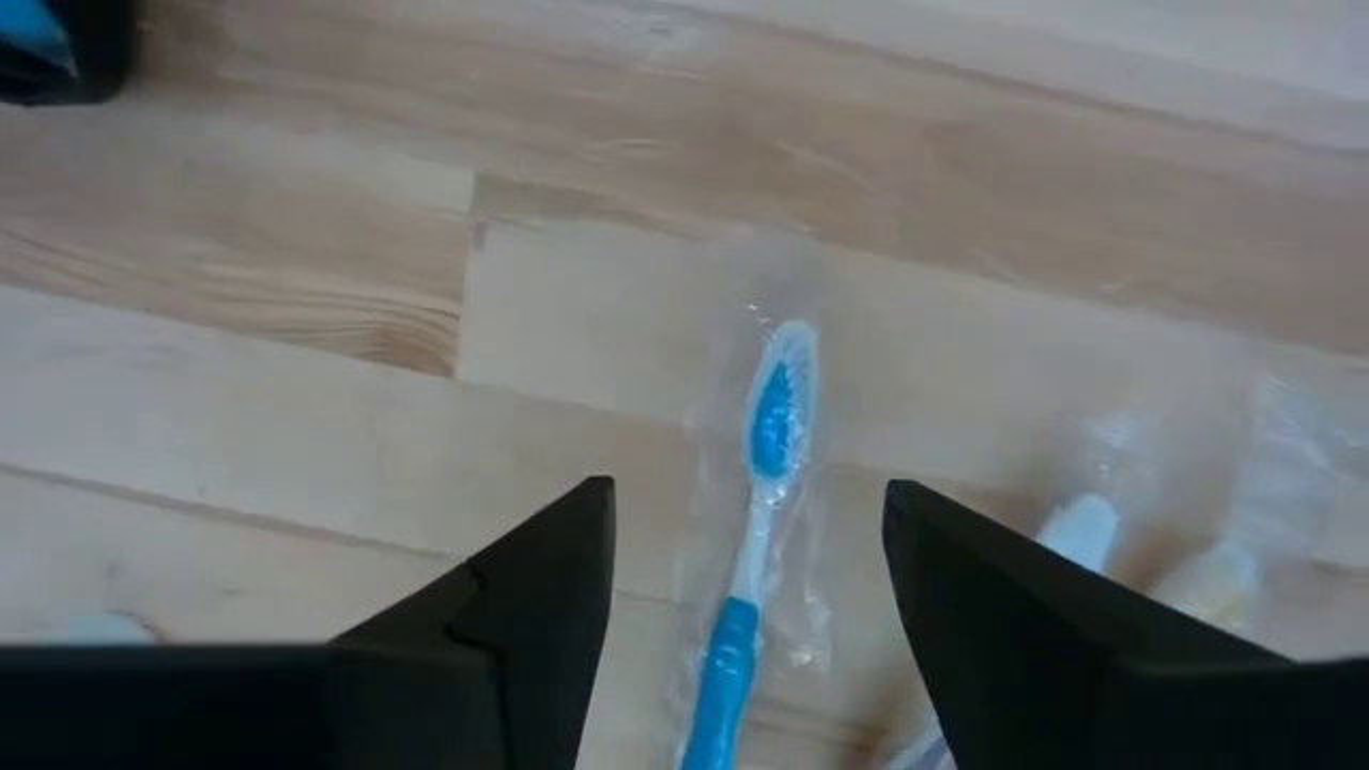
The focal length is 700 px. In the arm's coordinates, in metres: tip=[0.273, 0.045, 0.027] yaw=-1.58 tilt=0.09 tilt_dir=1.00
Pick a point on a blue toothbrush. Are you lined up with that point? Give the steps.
Blue toothbrush: at (781, 403)
Spot straight below the gripper: (749, 420)
Error right in the image ≈ 0.007 m
Error up in the image ≈ 0.004 m
Image right, in the arm's axes = (cos(yaw), sin(yaw)) = (cos(-1.58), sin(-1.58)) = (-0.009, -1.000)
Image up, in the arm's axes = (-sin(yaw), cos(yaw)) = (1.000, -0.009)
Move = error right × image right + error up × image up = 0.007 × (-0.009, -1.000) + 0.004 × (1.000, -0.009) = (0.004, -0.007) m
Target = tip + move = (0.273, 0.045) + (0.004, -0.007) = (0.277, 0.038) m
Length of the move = √(0.004² + (-0.007)²) = 0.008 m
Lined up (within 0.02 m)? 0.008 < 0.02, so yes
